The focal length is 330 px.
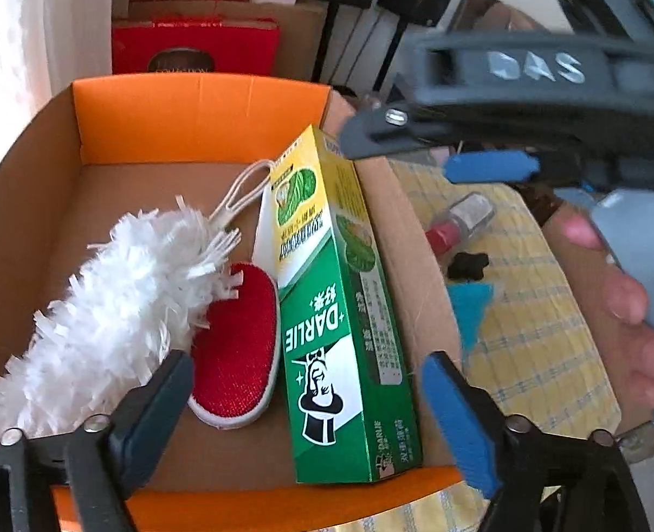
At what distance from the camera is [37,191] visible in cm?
17.4

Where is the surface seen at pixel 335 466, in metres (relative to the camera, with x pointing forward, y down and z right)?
(0.138, 0.095, 0.005)

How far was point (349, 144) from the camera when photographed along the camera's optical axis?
125 millimetres

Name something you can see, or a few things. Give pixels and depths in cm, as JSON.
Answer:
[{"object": "orange cardboard box", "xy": [201, 104], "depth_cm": 24.9}, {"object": "red oval brush", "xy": [239, 345], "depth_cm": 18.2}, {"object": "blue funnel", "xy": [472, 307], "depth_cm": 22.5}, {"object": "green Darlie toothpaste box", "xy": [342, 329], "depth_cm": 16.0}, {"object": "white fluffy duster", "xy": [115, 307], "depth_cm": 13.3}, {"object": "red cap", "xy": [443, 238], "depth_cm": 29.7}]

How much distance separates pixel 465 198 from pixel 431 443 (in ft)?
0.92

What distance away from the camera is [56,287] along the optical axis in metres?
0.19

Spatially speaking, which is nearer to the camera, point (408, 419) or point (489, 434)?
point (489, 434)

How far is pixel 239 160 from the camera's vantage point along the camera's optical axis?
1.006 feet

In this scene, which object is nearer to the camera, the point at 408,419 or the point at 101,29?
the point at 408,419

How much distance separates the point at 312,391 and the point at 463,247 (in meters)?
0.24

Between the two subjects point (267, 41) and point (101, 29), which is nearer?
point (101, 29)

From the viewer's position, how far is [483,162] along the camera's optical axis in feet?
0.56

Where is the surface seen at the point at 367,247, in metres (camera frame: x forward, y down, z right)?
(0.203, -0.011, 0.024)

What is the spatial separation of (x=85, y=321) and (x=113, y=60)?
0.51 meters

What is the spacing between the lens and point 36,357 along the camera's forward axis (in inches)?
4.22

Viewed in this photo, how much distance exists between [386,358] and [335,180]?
0.12 meters

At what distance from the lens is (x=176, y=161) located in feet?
0.94

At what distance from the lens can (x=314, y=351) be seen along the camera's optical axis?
0.17m
